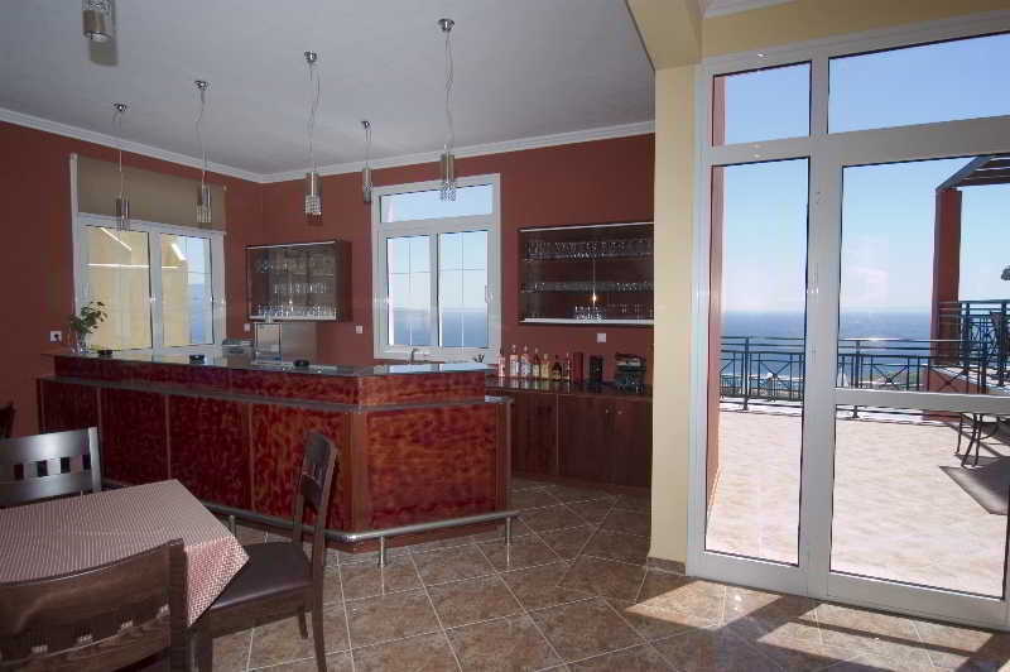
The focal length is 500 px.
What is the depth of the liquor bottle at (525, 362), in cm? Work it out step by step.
Edges: (524, 346), (525, 378)
True size ≈ 30.6 cm
Size in pixels = √((525 − 524)² + (378 − 346)²) = 32 px
Distance = focal length × true size / size in pixels = 500 × 30.6 / 32 = 478.1 cm
